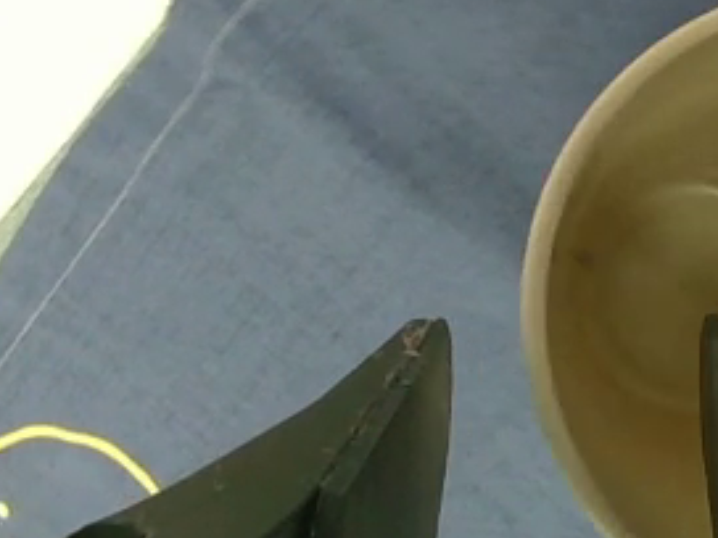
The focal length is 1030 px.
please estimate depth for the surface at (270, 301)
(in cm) The surface at (270, 301) has a depth from the camera of 33.1 cm.
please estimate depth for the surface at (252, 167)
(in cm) The surface at (252, 167) has a depth from the camera of 30.8 cm.
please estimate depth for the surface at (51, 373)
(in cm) The surface at (51, 373) has a depth from the camera of 38.8 cm.
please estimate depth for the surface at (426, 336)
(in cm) The surface at (426, 336) has a depth from the camera of 13.6 cm.
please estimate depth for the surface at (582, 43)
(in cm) The surface at (582, 43) has a depth from the camera of 24.8 cm.
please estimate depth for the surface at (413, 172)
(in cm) The surface at (413, 172) has a depth from the camera of 28.5 cm.
